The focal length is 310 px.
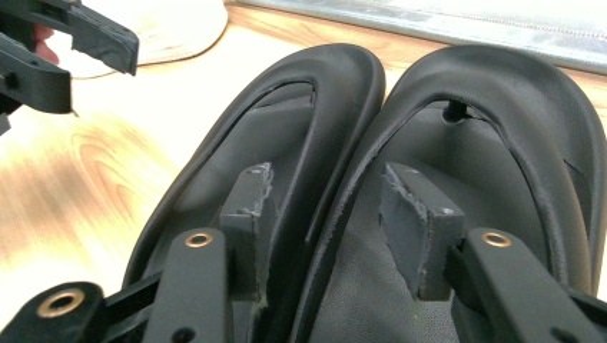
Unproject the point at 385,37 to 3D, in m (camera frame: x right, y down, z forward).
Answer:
(0.069, -0.112, 0.259)

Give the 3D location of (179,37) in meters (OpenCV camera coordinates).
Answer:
(-0.130, -0.141, 0.327)

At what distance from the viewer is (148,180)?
25.1 cm

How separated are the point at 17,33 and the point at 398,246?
9.58 inches

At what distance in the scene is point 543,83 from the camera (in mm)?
162

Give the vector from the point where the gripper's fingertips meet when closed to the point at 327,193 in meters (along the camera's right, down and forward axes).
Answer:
(0.001, 0.003, 0.020)

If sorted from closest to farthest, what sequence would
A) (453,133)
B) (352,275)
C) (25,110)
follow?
(352,275)
(453,133)
(25,110)

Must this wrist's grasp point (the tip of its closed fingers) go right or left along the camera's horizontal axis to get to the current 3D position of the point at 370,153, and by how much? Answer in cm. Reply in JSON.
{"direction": "right", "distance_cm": 2.1}

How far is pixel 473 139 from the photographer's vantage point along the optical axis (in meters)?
0.14

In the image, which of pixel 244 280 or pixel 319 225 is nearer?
pixel 244 280

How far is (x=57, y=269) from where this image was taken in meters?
0.23

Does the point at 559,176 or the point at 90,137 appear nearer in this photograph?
the point at 559,176

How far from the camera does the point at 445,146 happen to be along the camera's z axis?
5.72 inches

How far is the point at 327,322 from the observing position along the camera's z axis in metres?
0.11

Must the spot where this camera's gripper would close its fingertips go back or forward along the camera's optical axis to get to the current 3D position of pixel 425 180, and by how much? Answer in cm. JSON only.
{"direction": "back", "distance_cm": 2.7}

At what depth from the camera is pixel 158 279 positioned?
0.07 m

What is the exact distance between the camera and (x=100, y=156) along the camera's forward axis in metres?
0.29

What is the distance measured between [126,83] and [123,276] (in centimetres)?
23.4

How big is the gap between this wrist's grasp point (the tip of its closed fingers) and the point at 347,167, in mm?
34

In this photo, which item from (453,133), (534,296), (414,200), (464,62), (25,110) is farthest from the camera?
(25,110)

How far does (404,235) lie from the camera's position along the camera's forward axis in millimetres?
80

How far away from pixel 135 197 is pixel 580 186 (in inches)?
10.64

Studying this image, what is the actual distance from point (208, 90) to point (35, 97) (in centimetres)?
16.5

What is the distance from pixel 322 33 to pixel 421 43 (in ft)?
0.30

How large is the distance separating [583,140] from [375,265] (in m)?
0.10

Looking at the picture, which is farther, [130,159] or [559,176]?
[130,159]

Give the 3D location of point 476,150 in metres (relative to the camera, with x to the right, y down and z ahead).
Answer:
(0.076, -0.009, 0.135)
